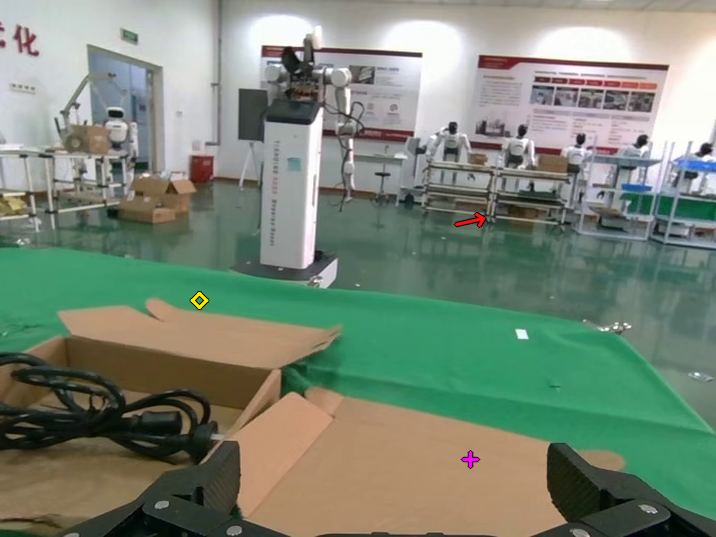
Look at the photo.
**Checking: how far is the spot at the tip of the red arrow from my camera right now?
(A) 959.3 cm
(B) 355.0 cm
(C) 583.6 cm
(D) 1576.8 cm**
(C) 583.6 cm

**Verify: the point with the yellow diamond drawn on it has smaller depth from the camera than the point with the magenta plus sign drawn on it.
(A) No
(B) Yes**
(A) No

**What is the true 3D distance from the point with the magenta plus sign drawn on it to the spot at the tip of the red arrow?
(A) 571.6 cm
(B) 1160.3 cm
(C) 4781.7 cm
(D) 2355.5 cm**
(A) 571.6 cm

